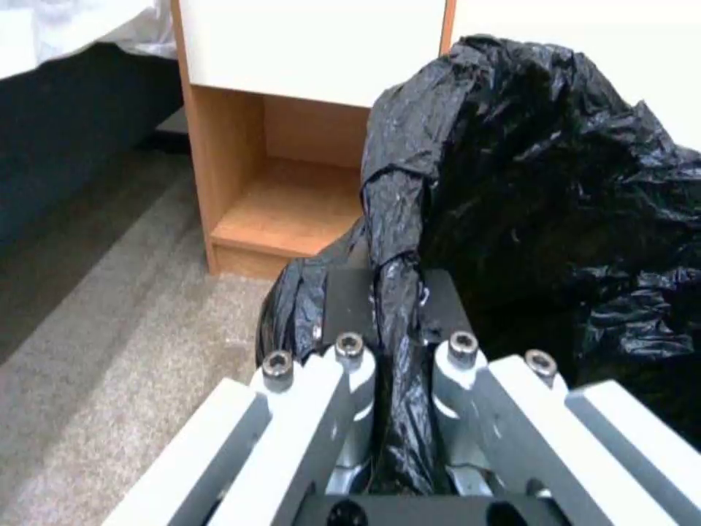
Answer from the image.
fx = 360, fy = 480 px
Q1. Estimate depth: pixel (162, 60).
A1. 662 mm.

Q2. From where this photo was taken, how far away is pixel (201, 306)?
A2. 642 mm.

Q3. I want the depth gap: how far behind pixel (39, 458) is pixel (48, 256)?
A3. 258 mm.

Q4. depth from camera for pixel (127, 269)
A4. 699 mm.

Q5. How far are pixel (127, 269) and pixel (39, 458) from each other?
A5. 307 mm.

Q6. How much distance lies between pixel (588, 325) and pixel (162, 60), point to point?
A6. 741 mm.

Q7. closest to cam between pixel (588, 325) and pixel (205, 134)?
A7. Pixel (588, 325).

